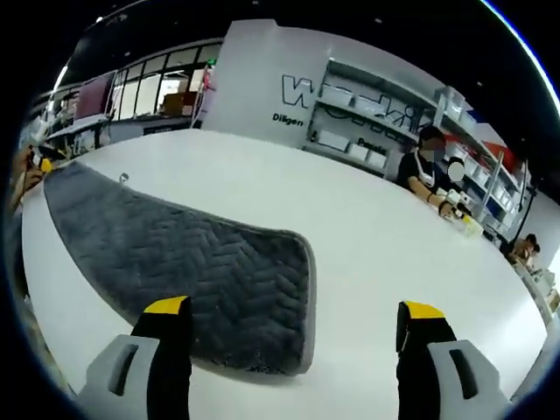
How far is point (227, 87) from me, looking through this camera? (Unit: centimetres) I'd say 209.4 centimetres.
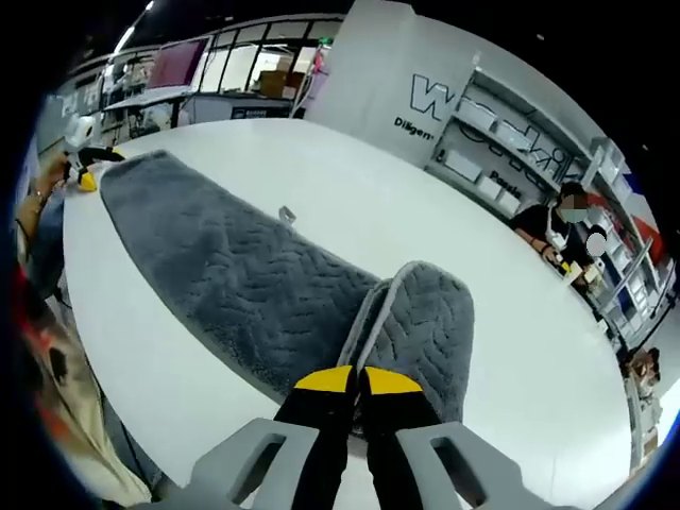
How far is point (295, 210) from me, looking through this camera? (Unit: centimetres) I'd say 32.1 centimetres.
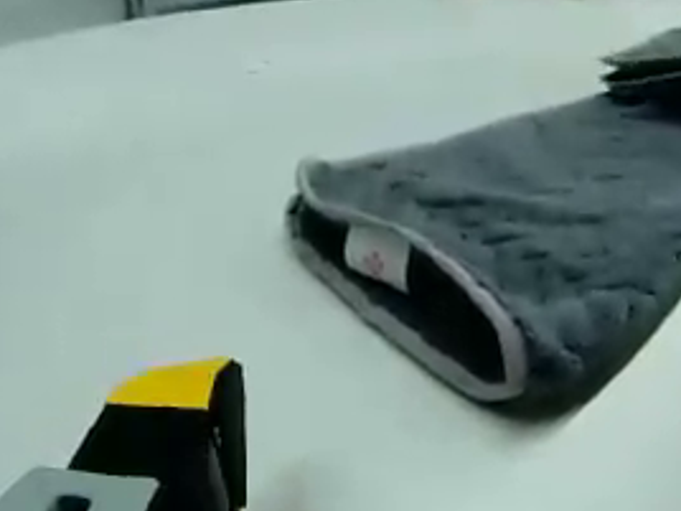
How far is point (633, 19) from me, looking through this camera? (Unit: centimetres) I'd say 89.5 centimetres.
